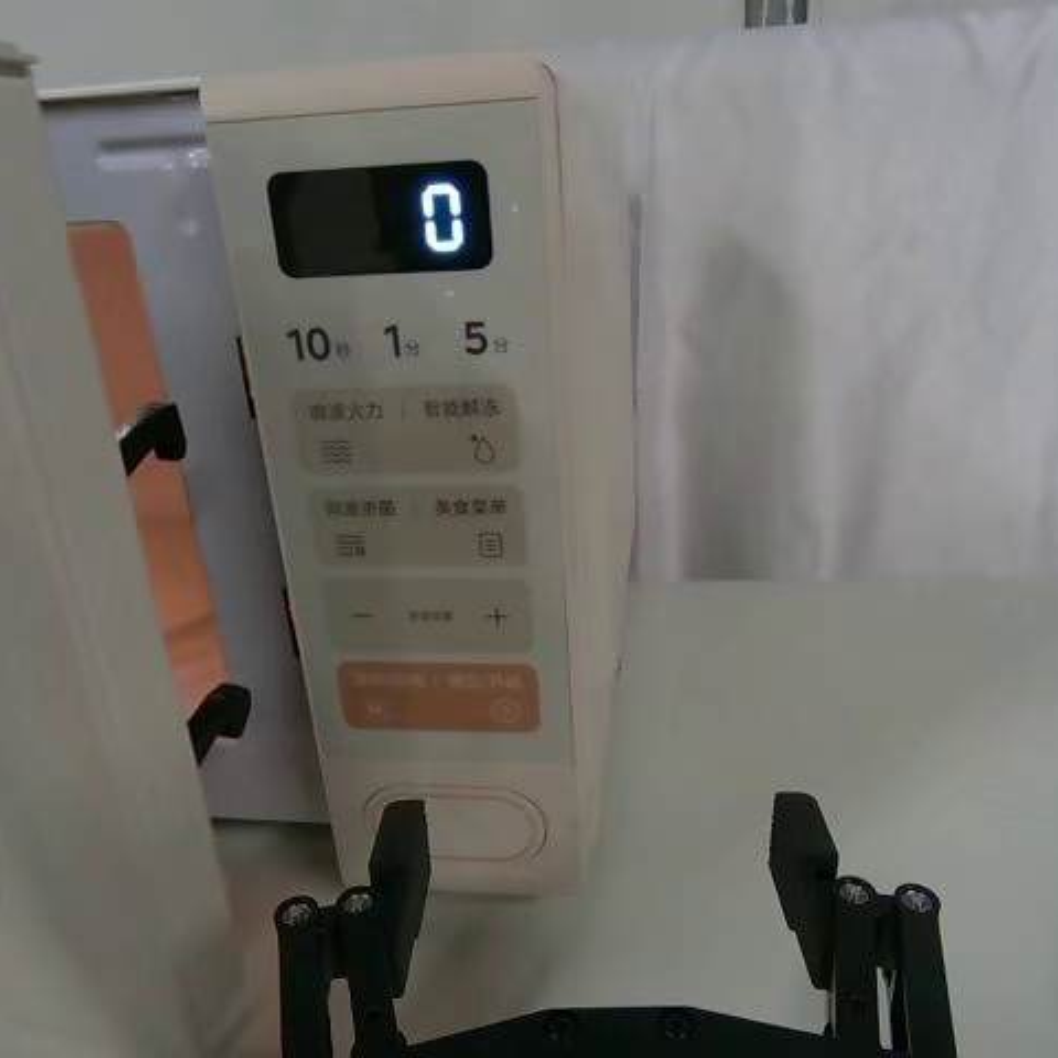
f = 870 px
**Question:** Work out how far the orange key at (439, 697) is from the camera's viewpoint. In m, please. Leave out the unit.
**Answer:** 0.252

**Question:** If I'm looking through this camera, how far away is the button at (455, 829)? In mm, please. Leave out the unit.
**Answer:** 271

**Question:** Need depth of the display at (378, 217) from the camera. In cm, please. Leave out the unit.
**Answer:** 20.3

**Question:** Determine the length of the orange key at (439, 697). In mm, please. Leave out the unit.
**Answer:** 59

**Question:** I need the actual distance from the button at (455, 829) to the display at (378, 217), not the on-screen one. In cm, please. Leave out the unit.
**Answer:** 18.0

